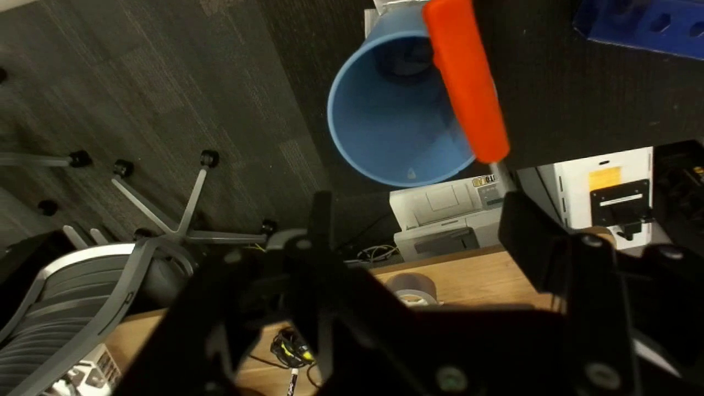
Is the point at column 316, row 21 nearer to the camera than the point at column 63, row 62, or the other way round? Closer: the point at column 316, row 21
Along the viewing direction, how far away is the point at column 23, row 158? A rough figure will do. 1.8 metres, roughly.
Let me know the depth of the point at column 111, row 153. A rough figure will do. About 1.9 metres.
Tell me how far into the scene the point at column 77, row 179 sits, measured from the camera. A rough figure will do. Close to 2.0 metres.
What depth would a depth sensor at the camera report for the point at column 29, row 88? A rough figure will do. That's 1.8 metres.
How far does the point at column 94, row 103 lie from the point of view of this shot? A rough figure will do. It's 1.7 metres away.
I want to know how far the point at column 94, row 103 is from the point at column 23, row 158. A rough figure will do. Around 0.4 metres, point to point.
